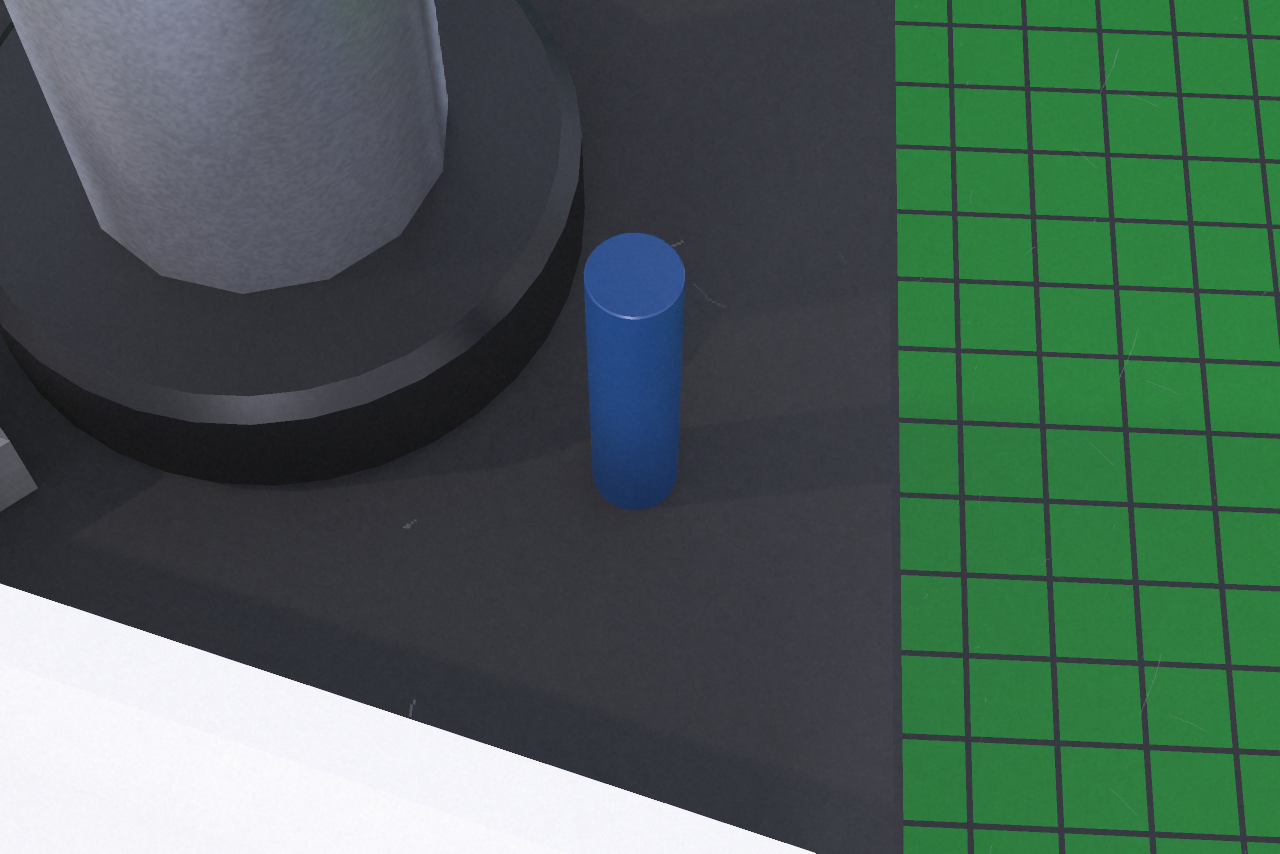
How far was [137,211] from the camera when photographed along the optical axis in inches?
15.10

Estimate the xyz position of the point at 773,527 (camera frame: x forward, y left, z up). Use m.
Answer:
(0.418, -0.027, -0.020)

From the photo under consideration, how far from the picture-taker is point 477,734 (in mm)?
399

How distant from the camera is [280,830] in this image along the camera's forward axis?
36.4cm

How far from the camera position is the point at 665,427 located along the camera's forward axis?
392mm

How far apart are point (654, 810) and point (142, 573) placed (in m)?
0.144

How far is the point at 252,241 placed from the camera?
387 mm

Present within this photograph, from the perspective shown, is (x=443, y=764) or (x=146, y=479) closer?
(x=443, y=764)

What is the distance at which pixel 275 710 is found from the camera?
322 millimetres

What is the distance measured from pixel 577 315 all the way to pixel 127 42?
0.434 feet

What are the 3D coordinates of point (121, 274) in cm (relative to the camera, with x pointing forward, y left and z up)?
(40.4, 10.1, 3.0)

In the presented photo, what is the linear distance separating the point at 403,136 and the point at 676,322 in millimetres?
68

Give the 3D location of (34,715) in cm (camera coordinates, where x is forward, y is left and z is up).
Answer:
(35.0, 10.2, -4.9)

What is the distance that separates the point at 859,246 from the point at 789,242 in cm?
1.5

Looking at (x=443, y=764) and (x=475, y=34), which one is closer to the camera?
(x=443, y=764)

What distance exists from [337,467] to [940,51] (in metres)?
0.913

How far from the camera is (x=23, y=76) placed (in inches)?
16.75

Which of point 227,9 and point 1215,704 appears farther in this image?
point 1215,704

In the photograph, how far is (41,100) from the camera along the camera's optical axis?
42.3cm

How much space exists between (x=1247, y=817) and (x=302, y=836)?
2.581ft

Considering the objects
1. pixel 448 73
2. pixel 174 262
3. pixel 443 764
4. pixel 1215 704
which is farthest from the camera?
pixel 1215 704

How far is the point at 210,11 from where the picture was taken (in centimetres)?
32.8

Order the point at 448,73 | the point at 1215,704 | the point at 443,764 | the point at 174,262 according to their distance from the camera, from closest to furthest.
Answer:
the point at 443,764
the point at 174,262
the point at 448,73
the point at 1215,704
